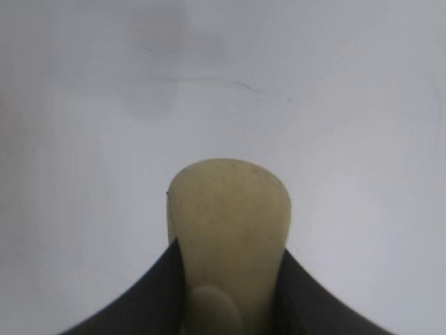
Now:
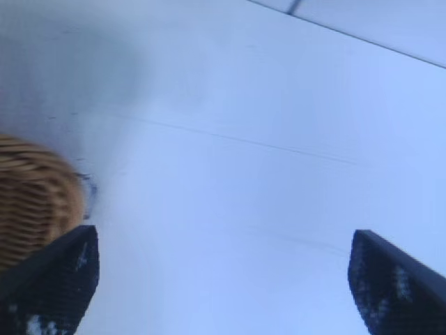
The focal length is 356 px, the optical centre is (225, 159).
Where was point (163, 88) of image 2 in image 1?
out of view
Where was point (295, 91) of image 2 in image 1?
out of view
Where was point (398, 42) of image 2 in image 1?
out of view
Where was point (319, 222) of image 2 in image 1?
[194, 59]
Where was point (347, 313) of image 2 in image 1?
[240, 144]
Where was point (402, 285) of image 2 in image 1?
on the gripper
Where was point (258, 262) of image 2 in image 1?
[140, 111]
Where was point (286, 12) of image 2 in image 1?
out of view
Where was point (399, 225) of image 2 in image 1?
[280, 44]
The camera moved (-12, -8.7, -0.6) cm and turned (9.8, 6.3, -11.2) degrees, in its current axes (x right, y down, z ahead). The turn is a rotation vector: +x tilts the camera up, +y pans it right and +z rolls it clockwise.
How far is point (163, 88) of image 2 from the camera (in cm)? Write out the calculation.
In image 1: out of view, so can't triangulate
Depth ≈ 28.0 cm
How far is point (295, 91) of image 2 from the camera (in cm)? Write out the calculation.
In image 1: out of view, so can't triangulate
Depth ≈ 29.0 cm
